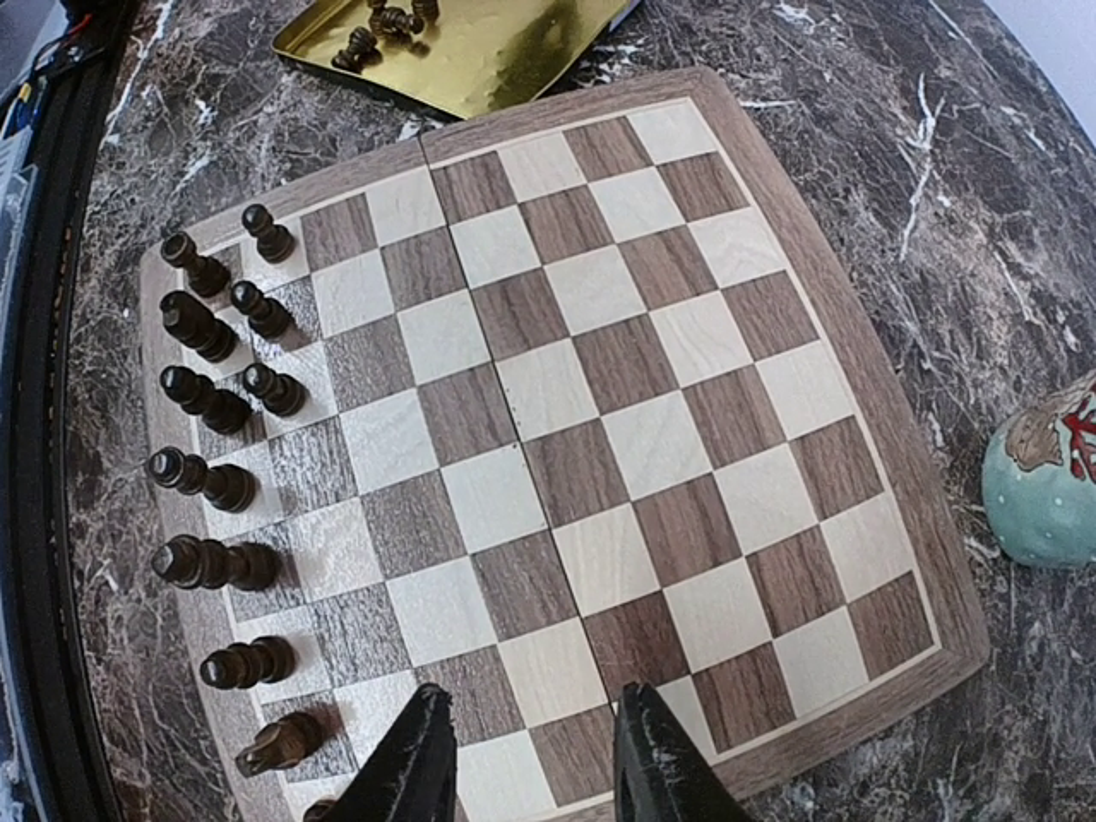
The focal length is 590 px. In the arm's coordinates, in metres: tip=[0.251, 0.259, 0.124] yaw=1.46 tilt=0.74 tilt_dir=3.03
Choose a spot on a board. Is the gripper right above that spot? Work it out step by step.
Board: at (603, 449)
Going straight down, the gripper lands at: (535, 653)
Offset right in the image: about 0.023 m
Offset up in the image: about 0.067 m
Image right, in the arm's axes = (cos(yaw), sin(yaw)) = (cos(1.46), sin(1.46)) = (0.111, 0.994)
Image up, in the arm's axes = (-sin(yaw), cos(yaw)) = (-0.994, 0.111)
Move = offset right * image right + offset up * image up = 0.023 * (0.111, 0.994) + 0.067 * (-0.994, 0.111) = (-0.064, 0.030) m
New position = tip + move = (0.251, 0.259) + (-0.064, 0.030) = (0.187, 0.289) m
Distance to move = sqrt((-0.064)^2 + 0.030^2) = 0.071 m
Lined up (within 0.02 m)? 0.071 >= 0.02, so no
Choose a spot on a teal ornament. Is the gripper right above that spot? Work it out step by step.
Teal ornament: at (1040, 458)
Going straight down, the gripper lands at: (535, 653)
Offset right in the image: about 0.199 m
Offset up in the image: about 0.054 m
Image right, in the arm's axes = (cos(yaw), sin(yaw)) = (cos(1.46), sin(1.46)) = (0.111, 0.994)
Image up, in the arm's axes = (-sin(yaw), cos(yaw)) = (-0.994, 0.111)
Move = offset right * image right + offset up * image up = 0.199 * (0.111, 0.994) + 0.054 * (-0.994, 0.111) = (-0.032, 0.204) m
New position = tip + move = (0.251, 0.259) + (-0.032, 0.204) = (0.219, 0.463) m
Distance to move = sqrt((-0.032)^2 + 0.204^2) = 0.206 m
Lined up (within 0.02 m)? 0.206 >= 0.02, so no
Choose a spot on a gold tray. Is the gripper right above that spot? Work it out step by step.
Gold tray: at (488, 59)
Going straight down, the gripper lands at: (535, 653)
Offset right in the image: about -0.024 m
Offset up in the image: about 0.287 m
Image right, in the arm's axes = (cos(yaw), sin(yaw)) = (cos(1.46), sin(1.46)) = (0.111, 0.994)
Image up, in the arm's axes = (-sin(yaw), cos(yaw)) = (-0.994, 0.111)
Move = offset right * image right + offset up * image up = -0.024 * (0.111, 0.994) + 0.287 * (-0.994, 0.111) = (-0.288, 0.008) m
New position = tip + move = (0.251, 0.259) + (-0.288, 0.008) = (-0.037, 0.267) m
Distance to move = sqrt((-0.288)^2 + 0.008^2) = 0.288 m
Lined up (within 0.02 m)? 0.288 >= 0.02, so no
